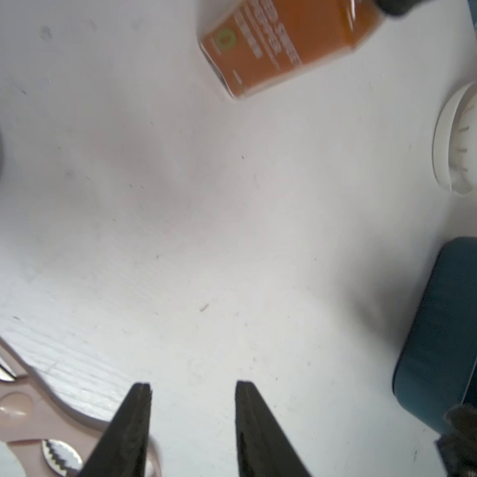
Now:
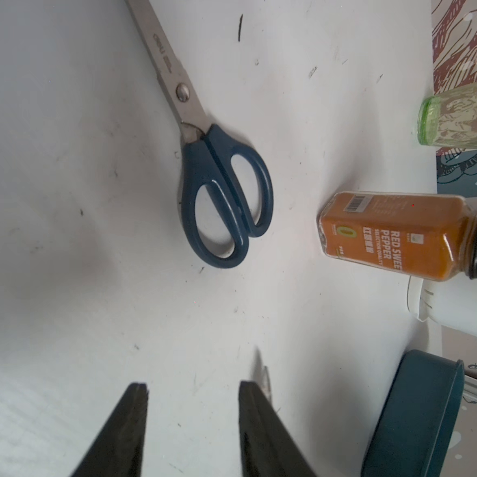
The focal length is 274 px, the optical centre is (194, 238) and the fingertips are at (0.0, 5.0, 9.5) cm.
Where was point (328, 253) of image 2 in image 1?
[234, 94]
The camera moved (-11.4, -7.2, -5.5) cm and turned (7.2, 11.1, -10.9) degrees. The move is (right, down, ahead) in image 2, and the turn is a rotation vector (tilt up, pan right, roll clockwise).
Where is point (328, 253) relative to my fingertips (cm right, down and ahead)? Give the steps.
Match in image 1: (234, 94)
Lens distortion: small
Without the rotation = (234, 94) rotated by (-7.2, -11.1, 10.9) degrees = (202, 142)
Parallax in x = 202 - 328 = -126 px
Pixels from centre = 202 - 194 = 8 px
Depth = (focal length * move right - pixels from centre * move ahead) / parallax = (274 * (-11.4) - 8 * (-5.5)) / (-126) = (-3123.6 - (-44)) / (-126) = -3079.6 / (-126) = 24.4 cm
Right of the camera = (x - centre x) * depth / focal length = (328 - 194) * 24.4 / 274 = 11.9 cm
Down from the camera = (y - centre y) * depth / focal length = (253 - 238) * 24.4 / 274 = 1.3 cm
From the fingertips = (right, down, depth) - fingertips = (11.9, 1.3, 24.4) - (0.0, 5.0, 9.5) = (11.9, -3.7, 14.9) cm
If I closed now, would that point be between the fingertips? no
